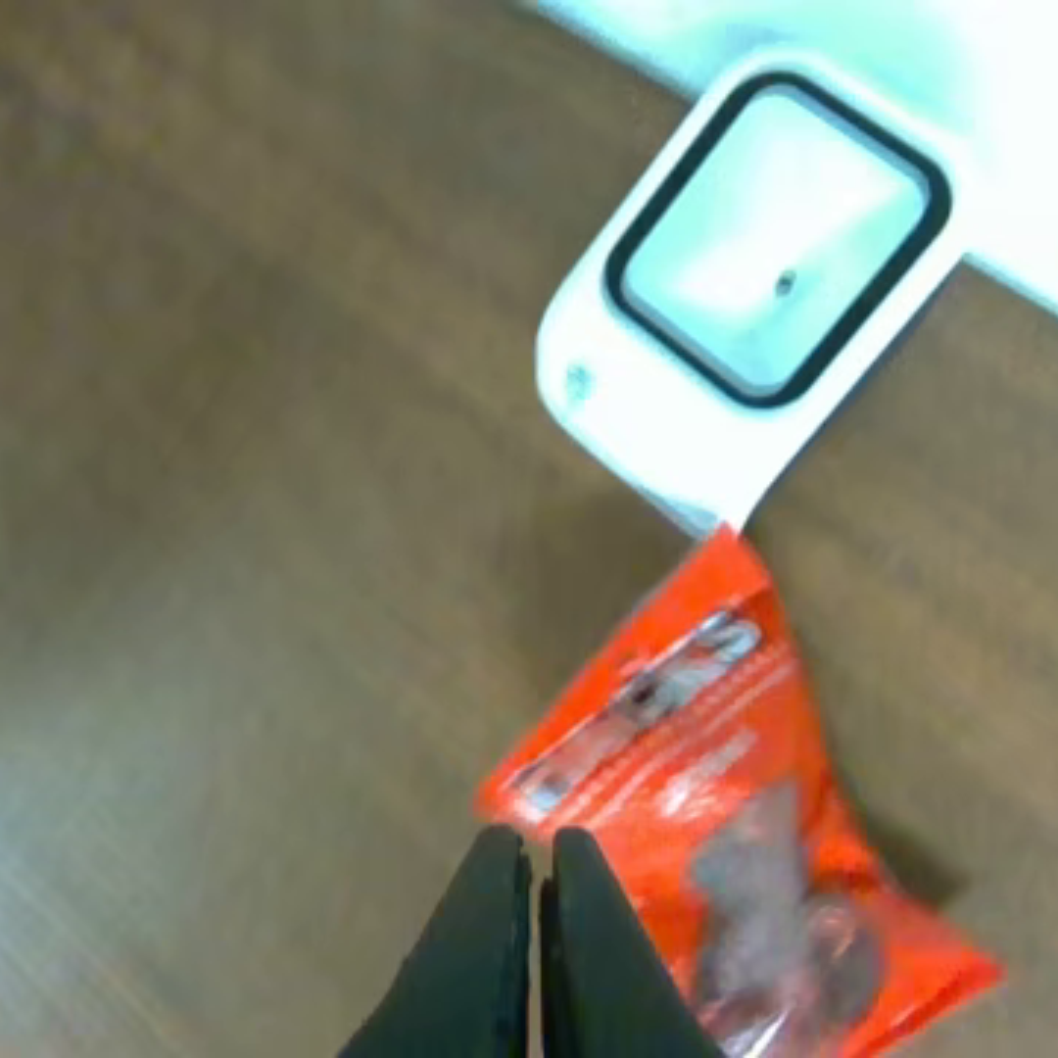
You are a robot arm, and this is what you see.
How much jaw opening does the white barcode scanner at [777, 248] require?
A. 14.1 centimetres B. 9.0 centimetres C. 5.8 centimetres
B
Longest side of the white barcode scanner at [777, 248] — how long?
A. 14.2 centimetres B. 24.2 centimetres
A
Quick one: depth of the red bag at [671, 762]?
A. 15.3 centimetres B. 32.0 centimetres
B
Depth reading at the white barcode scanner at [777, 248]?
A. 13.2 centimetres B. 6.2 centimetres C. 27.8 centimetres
C
